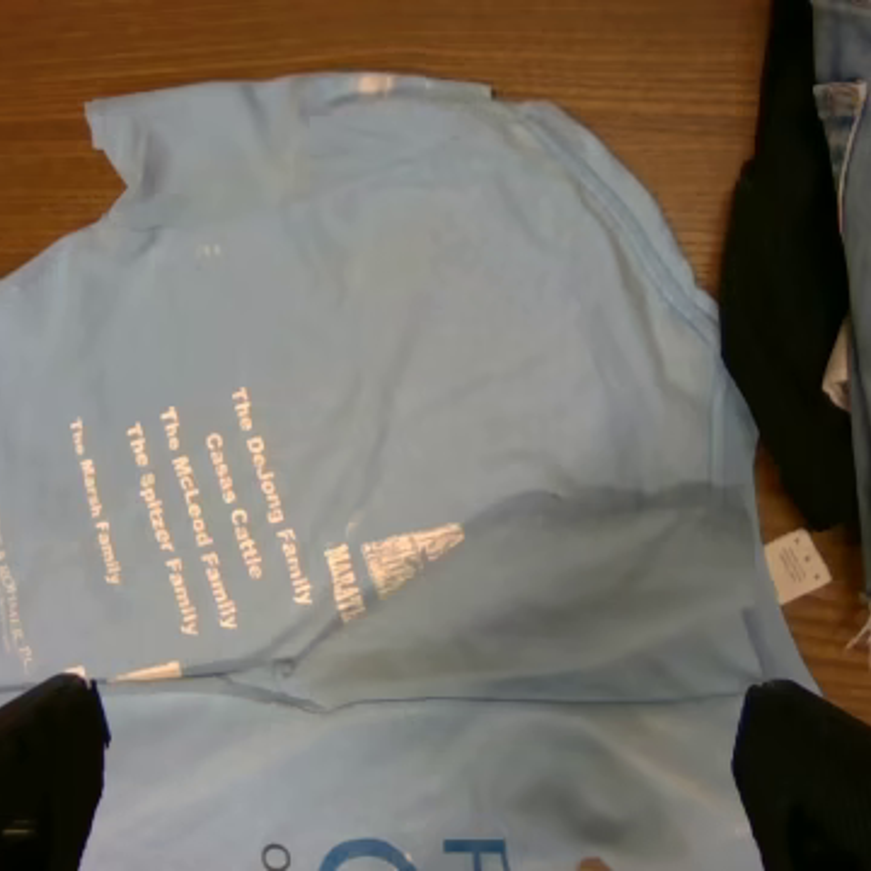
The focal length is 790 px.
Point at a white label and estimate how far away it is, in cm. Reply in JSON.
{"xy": [799, 572], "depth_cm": 34.4}
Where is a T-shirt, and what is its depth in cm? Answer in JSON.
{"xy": [293, 468], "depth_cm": 38.6}
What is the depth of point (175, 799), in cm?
39.2
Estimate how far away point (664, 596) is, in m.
0.354
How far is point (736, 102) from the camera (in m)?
0.354
